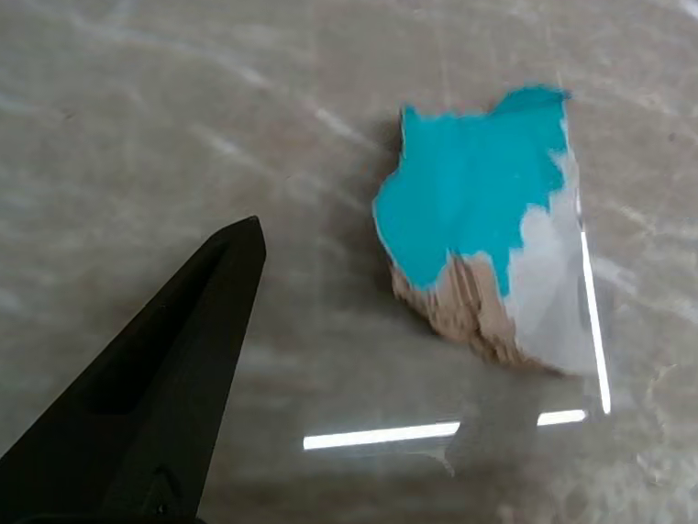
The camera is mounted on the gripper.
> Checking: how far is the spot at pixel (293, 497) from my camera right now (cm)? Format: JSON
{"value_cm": 12.8}
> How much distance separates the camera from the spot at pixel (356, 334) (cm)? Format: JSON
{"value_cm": 14.0}
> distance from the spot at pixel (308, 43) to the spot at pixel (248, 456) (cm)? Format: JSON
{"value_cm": 10.3}
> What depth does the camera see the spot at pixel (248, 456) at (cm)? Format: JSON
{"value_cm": 12.9}
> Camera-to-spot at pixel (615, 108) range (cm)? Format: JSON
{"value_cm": 17.9}
